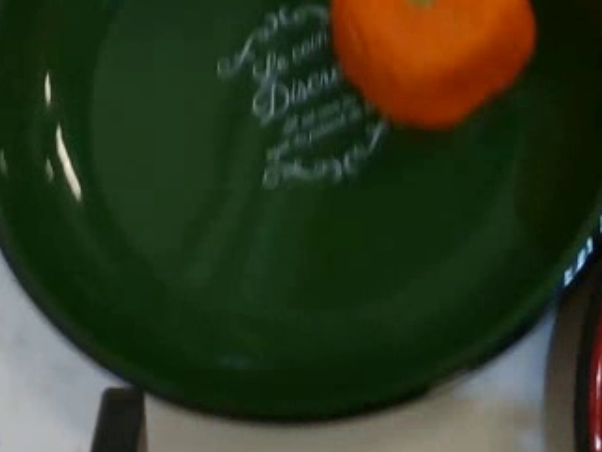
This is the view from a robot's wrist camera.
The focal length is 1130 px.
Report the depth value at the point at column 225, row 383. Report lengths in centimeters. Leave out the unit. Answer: 36.6
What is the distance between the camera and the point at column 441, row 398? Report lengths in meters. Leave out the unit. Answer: 0.374
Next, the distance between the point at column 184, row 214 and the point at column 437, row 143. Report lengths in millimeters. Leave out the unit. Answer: 90
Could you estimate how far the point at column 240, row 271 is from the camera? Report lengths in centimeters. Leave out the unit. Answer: 39.1
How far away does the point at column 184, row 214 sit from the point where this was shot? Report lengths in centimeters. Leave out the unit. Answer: 39.9
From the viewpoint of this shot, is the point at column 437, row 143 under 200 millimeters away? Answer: no
